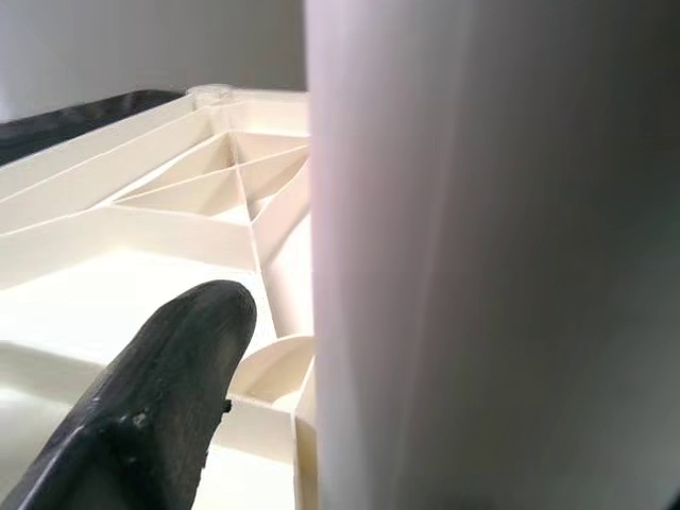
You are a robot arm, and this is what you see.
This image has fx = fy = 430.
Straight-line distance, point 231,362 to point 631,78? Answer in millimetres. 74
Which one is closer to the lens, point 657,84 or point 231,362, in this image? point 657,84
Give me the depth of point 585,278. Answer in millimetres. 53
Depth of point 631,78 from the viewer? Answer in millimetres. 50
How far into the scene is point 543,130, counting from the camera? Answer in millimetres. 53
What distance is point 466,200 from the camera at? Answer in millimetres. 50
